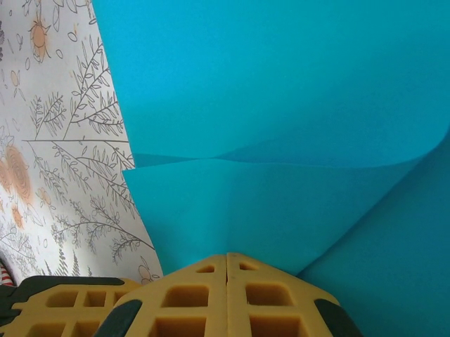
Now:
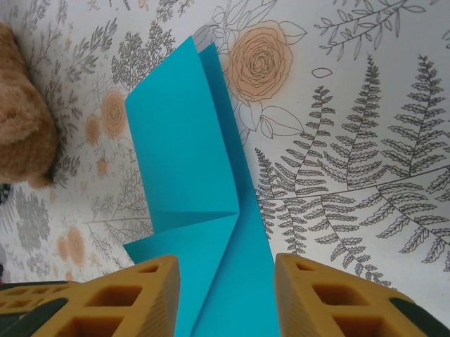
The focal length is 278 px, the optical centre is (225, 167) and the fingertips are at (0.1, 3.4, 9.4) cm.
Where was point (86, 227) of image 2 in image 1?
[28, 147]
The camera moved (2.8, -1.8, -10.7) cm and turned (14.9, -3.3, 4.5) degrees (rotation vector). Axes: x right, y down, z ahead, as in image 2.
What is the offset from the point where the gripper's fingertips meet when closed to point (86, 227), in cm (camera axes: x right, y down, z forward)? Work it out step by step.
In image 1: (28, 147)
Lens distortion: small
Corrected for the turn = (28, 147) rotated by (-14.9, 3.3, -4.5) degrees = (49, 234)
Shift in x = 49 - 86 = -37 px
Pixels from centre = 49 - 225 = -176 px
Depth = (focal length * move right - pixels from centre * move ahead) / shift = (278 * 2.8 - (-176) * (-10.7)) / (-37) = (778.4 - 1883.2) / (-37) = -1104.8 / (-37) = 29.9 cm
Right of the camera: about -15.1 cm
Down from the camera: about 6.4 cm
Offset = (right, down, depth) - fingertips = (-15.1, 6.4, 29.9) - (0.1, 3.4, 9.4) = (-15.2, 3.0, 20.5) cm
Between the fingers? no
